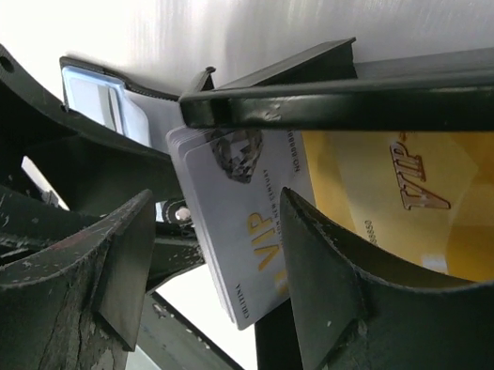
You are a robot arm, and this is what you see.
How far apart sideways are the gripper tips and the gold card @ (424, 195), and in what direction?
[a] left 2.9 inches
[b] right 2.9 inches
b
